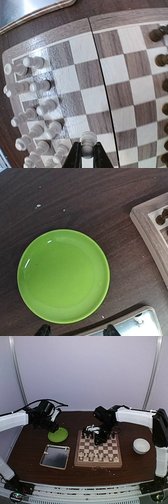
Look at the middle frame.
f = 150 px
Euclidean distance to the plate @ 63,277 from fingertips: 0.150 m.
